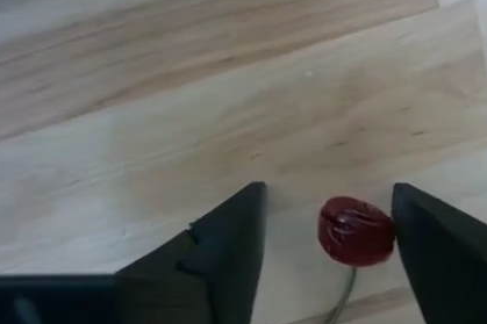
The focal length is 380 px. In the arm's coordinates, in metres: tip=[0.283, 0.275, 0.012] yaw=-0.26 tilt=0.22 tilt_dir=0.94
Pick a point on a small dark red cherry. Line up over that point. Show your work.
Small dark red cherry: pixel (357, 232)
Where the gripper would land: (330, 197)
Error right in the image ≈ 0.004 m
Error up in the image ≈ -0.005 m
Image right, in the arm's axes = (cos(yaw), sin(yaw)) = (cos(-0.26), sin(-0.26)) = (0.966, -0.257)
Image up, in the arm's axes = (-sin(yaw), cos(yaw)) = (0.257, 0.966)
Move = error right × image right + error up × image up = 0.004 × (0.966, -0.257) + (-0.005) × (0.257, 0.966) = (0.003, -0.006) m
New position = tip + move = (0.283, 0.275) + (0.003, -0.006) = (0.286, 0.269) m
Distance to move = √(0.003² + (-0.006)²) = 0.007 m
Lined up already (within 0.02 m)? 0.007 < 0.02, so yes
